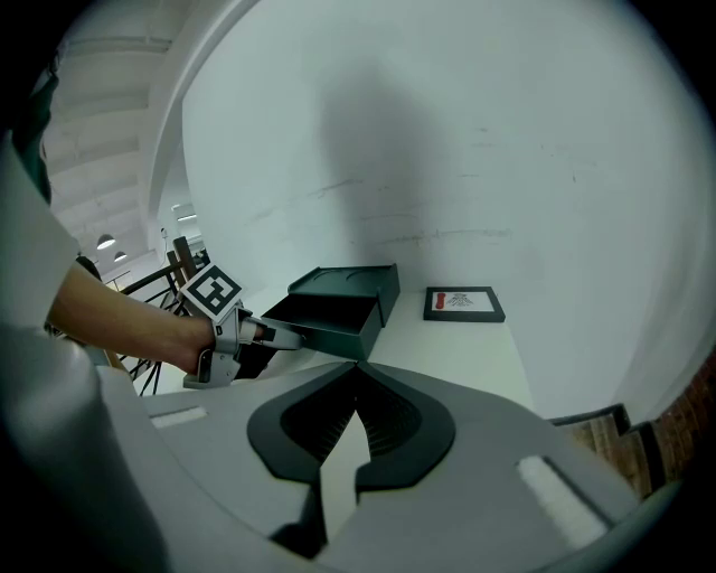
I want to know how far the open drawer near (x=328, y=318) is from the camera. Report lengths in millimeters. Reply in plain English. In camera coordinates, the open drawer near (x=328, y=318) has a depth of 387 mm.
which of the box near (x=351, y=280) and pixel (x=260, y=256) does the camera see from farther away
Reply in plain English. Between pixel (x=260, y=256) and the box near (x=351, y=280), the one that lies farther from the camera is pixel (x=260, y=256).
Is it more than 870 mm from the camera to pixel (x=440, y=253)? No.
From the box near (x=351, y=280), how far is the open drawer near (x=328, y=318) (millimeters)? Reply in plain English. The segment joining the box near (x=351, y=280) and the open drawer near (x=328, y=318) has a length of 105 mm.
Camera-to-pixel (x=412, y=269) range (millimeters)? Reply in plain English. Measured from the camera, pixel (x=412, y=269) is 392 mm away.
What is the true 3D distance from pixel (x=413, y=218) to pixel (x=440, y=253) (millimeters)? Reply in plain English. The segment joining pixel (x=413, y=218) and pixel (x=440, y=253) has a length of 96 mm.
